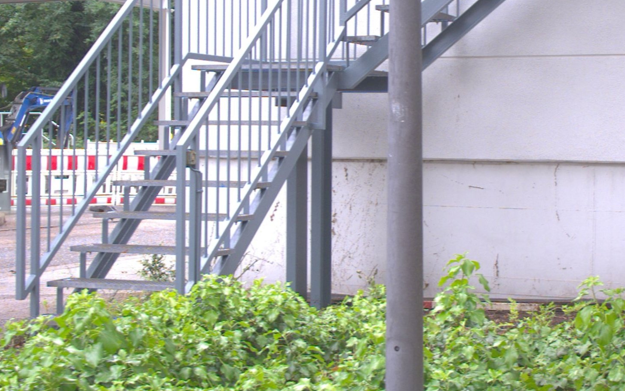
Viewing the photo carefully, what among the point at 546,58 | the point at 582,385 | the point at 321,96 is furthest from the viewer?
the point at 546,58

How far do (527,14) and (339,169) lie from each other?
5.72 ft

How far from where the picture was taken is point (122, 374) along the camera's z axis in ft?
18.1

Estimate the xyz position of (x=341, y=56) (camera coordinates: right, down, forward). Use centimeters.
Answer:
(19, -89, 955)

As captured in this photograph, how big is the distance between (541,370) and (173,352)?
5.09ft

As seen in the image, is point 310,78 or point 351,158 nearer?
point 310,78

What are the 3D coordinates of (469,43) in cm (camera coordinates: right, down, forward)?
(113, -109, 1063)

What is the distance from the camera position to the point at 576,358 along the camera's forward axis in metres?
6.15

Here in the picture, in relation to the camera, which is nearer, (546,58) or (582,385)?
(582,385)

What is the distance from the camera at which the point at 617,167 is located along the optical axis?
10.3m

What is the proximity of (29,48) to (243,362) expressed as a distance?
140 ft

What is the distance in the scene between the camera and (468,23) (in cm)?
1049

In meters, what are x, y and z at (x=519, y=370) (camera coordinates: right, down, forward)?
(0.77, 0.65, 5.50)

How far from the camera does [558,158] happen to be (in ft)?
34.3

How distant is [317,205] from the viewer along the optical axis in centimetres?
1124

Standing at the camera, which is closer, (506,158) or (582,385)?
(582,385)

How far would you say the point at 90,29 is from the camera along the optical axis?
1831 inches

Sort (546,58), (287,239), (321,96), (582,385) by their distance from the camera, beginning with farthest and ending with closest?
(287,239) > (546,58) > (321,96) > (582,385)

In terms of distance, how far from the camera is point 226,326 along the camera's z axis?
270 inches

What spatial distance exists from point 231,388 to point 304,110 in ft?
11.1

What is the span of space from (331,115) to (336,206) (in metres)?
1.19

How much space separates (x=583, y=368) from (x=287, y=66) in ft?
18.5

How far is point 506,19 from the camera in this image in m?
10.6
